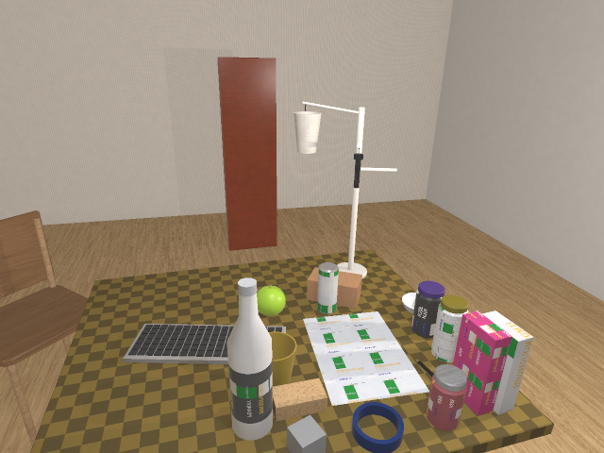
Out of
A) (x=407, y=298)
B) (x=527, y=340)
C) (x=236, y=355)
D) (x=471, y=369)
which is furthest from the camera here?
(x=407, y=298)

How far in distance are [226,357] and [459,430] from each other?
495 millimetres

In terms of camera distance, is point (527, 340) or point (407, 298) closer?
point (527, 340)

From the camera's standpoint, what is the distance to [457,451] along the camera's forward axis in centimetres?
70.9

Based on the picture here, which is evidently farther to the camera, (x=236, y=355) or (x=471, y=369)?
(x=471, y=369)

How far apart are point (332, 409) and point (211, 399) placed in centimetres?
24.1

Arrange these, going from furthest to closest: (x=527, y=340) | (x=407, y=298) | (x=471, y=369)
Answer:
(x=407, y=298)
(x=471, y=369)
(x=527, y=340)

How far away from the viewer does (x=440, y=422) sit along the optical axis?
73.4cm

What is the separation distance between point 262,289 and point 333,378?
0.309 m

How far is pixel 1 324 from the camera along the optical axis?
168.7 centimetres

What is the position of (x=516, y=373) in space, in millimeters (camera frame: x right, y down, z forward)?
(401, 274, 747)

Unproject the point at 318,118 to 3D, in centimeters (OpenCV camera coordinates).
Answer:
(4.5, -29.3, 108.6)

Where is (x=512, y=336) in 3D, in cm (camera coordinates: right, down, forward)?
(38.2, 19.9, 72.5)

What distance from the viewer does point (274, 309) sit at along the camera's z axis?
103.7 centimetres

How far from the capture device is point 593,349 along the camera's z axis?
7.584 ft

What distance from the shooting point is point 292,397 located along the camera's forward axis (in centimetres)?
76.5

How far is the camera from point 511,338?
0.722 m

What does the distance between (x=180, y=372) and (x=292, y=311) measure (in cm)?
33.5

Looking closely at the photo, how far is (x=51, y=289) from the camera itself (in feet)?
6.404

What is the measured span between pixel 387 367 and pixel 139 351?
1.839 feet

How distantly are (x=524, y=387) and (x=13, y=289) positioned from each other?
8.209 ft

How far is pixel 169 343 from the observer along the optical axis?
93.3cm
